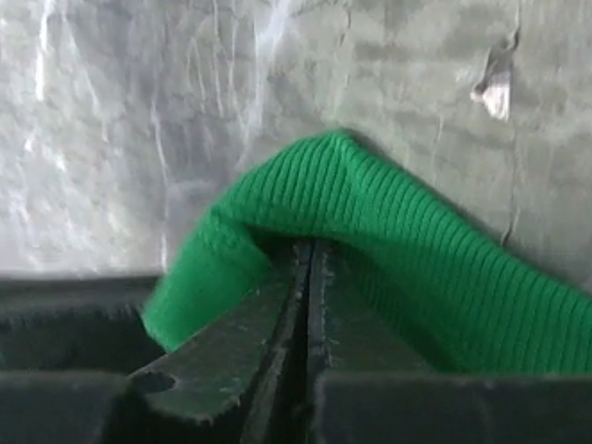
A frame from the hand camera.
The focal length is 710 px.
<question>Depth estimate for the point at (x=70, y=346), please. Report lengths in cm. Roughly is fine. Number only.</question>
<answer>15</answer>
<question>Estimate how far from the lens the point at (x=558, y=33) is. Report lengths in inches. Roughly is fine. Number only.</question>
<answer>3</answer>
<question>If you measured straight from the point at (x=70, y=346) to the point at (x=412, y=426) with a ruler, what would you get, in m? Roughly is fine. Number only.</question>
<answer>0.13</answer>
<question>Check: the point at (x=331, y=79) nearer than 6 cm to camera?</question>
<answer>nope</answer>
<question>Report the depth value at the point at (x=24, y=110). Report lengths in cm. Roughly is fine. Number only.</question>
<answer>27</answer>
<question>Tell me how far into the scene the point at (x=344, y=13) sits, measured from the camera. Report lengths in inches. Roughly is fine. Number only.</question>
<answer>5</answer>
